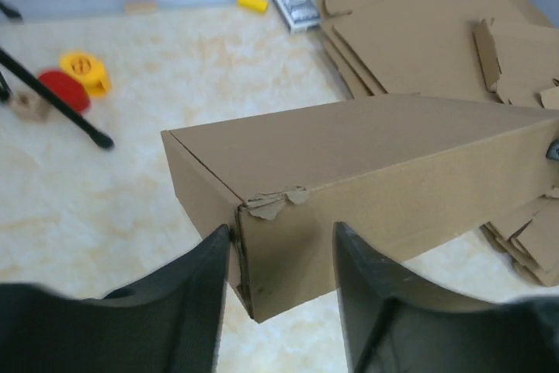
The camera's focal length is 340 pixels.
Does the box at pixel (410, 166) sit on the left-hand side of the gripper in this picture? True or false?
false
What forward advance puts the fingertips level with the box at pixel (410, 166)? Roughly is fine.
To be level with the box at pixel (410, 166), the gripper must still advance 4 centimetres.
